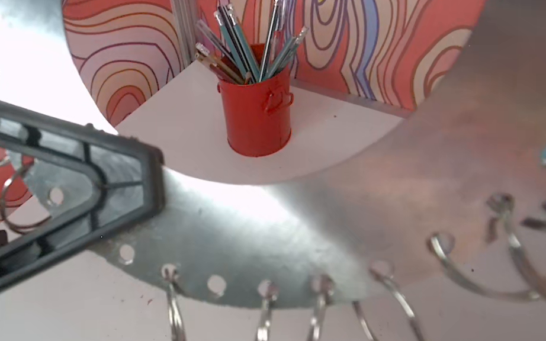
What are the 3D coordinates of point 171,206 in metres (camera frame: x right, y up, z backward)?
(-0.024, -0.008, -0.091)

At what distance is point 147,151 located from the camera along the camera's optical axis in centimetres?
8.6

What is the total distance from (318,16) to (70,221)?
25.13 inches

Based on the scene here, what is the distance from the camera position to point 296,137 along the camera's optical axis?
24.81 inches

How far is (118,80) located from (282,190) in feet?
2.326

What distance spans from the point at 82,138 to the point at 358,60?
629 mm

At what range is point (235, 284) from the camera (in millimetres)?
93

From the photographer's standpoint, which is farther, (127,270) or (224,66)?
(224,66)

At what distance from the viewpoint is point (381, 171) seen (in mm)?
92

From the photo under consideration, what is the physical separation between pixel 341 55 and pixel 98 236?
0.642 m

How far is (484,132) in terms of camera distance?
9.2 centimetres

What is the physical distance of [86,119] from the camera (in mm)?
90

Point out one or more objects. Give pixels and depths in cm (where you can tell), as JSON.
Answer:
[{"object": "keyring", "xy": [315, 331]}, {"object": "red pot", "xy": [259, 111], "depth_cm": 55.9}]

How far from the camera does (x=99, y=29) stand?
2.132 ft

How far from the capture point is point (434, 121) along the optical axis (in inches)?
3.59

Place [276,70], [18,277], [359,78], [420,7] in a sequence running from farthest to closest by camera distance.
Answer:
[359,78]
[420,7]
[276,70]
[18,277]

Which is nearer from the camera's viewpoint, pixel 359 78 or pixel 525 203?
pixel 525 203

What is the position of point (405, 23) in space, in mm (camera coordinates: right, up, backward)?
(154, 174, -614)
